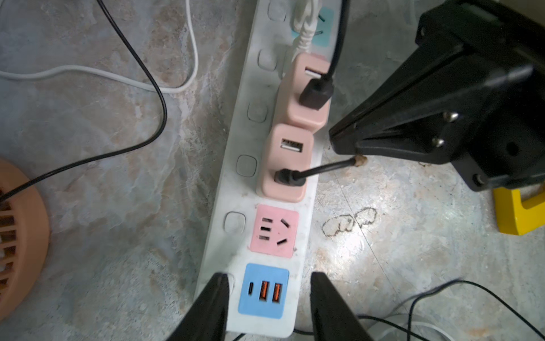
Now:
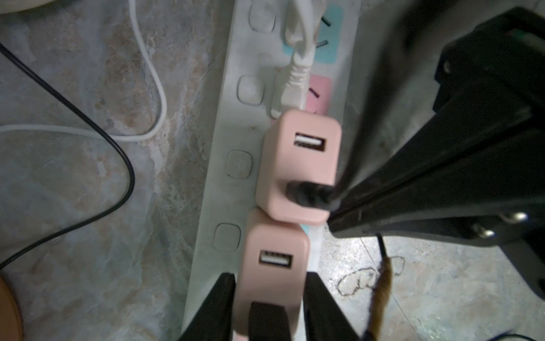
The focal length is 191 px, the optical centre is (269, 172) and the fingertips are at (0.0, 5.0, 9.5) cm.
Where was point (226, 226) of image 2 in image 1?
[246, 157]
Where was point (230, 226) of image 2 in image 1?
[248, 158]
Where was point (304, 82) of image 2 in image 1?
[309, 47]
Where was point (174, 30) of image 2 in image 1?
[207, 16]
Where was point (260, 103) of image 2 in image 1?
[274, 69]
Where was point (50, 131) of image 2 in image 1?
[101, 76]
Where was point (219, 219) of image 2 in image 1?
[241, 151]
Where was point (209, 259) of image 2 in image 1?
[232, 181]
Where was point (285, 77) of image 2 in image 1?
[295, 45]
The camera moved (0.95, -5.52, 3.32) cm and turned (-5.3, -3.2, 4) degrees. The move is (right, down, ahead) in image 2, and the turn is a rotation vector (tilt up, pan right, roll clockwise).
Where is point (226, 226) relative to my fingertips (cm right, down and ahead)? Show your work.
Same point in image 1: (246, 157)
Lens distortion: small
With the camera's turn undone = (246, 157) rotated by (5.3, 3.2, -4) degrees = (255, 140)
Parallax in y = 140 - 226 = -86 px
Pixels from centre = 140 - 172 = -32 px
Depth = (focal length · move down - pixels from centre · move ahead) / parallax = (191 · (-5.52) - (-32) · 3.32) / (-86) = (-1054.32 - (-106.24)) / (-86) = -948.08 / (-86) = 11.0 cm
Right of the camera ≈ -2.5 cm
Down from the camera ≈ 2.9 cm
Offset = (right, down, depth) - fingertips = (-2.5, 2.9, 11.0) - (0.0, 5.0, 9.5) = (-2.5, -2.1, 1.5) cm
Between the fingers? no
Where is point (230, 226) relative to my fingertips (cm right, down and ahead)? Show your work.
Same point in image 1: (248, 158)
Lens distortion: small
With the camera's turn undone = (248, 158) rotated by (5.3, 3.2, -4) degrees = (257, 141)
Parallax in y = 141 - 226 = -85 px
Pixels from centre = 141 - 172 = -31 px
Depth = (focal length · move down - pixels from centre · move ahead) / parallax = (191 · (-5.52) - (-31) · 3.32) / (-85) = (-1054.32 - (-102.92)) / (-85) = -951.4 / (-85) = 11.2 cm
Right of the camera = (x - centre x) · depth / focal length = (230 - 269) · 11.2 / 191 = -2.3 cm
Down from the camera = (y - centre y) · depth / focal length = (226 - 172) · 11.2 / 191 = 3.2 cm
Offset = (right, down, depth) - fingertips = (-2.3, 3.2, 11.2) - (0.0, 5.0, 9.5) = (-2.3, -1.8, 1.7) cm
Between the fingers? no
